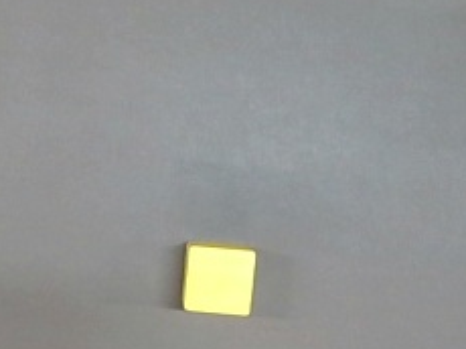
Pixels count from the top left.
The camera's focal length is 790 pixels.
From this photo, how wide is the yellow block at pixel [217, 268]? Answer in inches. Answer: 2.0
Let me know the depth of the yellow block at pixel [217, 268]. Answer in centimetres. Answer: 58.5
